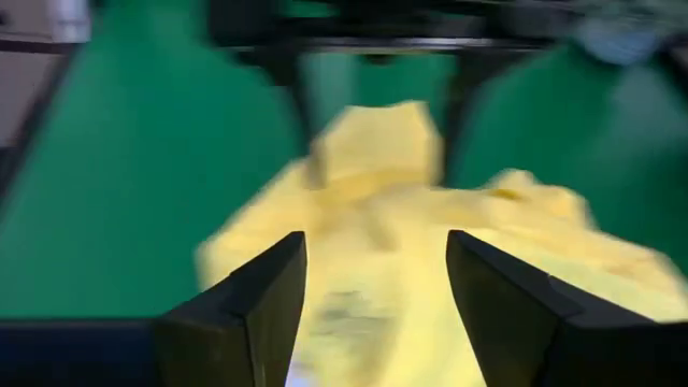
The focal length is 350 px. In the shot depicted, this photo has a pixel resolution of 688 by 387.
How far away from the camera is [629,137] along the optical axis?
0.377m

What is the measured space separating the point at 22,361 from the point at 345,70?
37.4 cm

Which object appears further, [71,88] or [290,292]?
[71,88]

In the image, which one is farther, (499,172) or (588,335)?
(499,172)

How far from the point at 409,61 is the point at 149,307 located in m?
0.347

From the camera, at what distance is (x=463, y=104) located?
0.196m

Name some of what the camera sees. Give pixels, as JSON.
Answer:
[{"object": "yellow cloth", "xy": [370, 215]}]

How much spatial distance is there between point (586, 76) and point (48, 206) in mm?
568

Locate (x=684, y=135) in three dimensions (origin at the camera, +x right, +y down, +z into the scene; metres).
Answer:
(0.385, -0.066, 0.390)

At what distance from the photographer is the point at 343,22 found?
0.180m

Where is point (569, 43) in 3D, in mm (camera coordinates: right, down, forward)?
(301, -201, 459)

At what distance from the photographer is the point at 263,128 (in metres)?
0.321

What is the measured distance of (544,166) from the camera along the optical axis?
0.340 metres

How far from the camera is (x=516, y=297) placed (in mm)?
71

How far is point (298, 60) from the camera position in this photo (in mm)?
177

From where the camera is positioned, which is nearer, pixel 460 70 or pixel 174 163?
pixel 460 70

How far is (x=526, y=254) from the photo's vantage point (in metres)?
0.199

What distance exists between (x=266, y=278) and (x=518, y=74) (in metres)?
0.436
